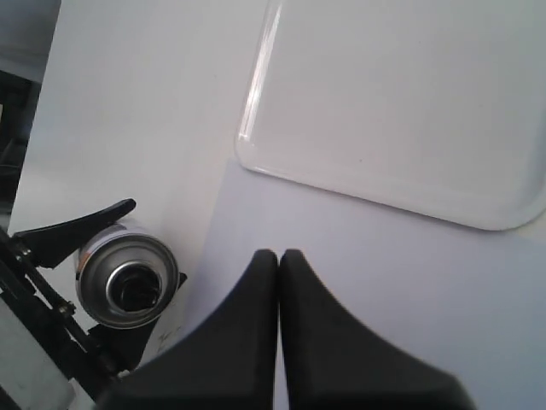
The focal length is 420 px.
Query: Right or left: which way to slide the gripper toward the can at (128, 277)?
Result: left
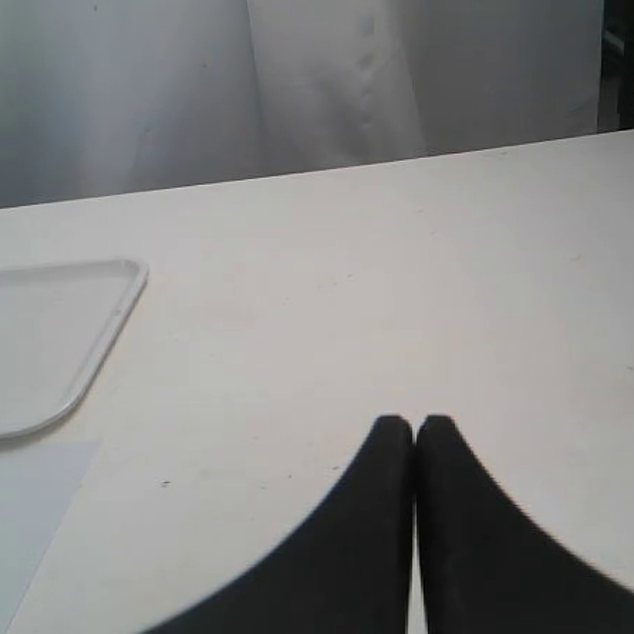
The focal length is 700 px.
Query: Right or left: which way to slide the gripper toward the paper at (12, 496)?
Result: left
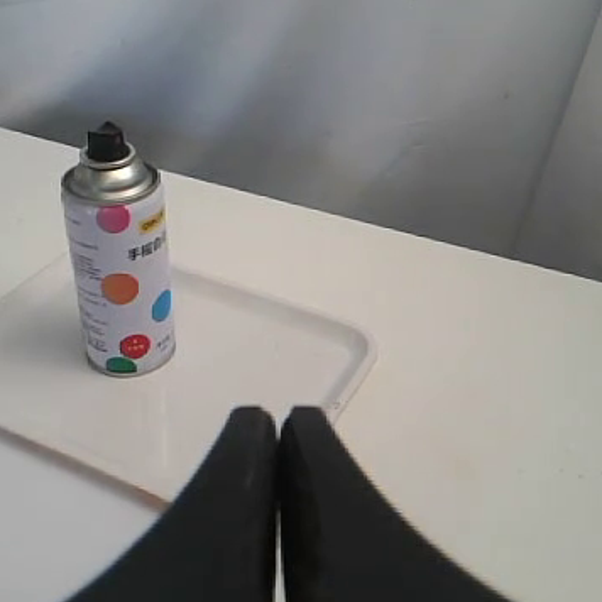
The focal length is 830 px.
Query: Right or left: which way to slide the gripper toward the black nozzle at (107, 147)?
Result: left
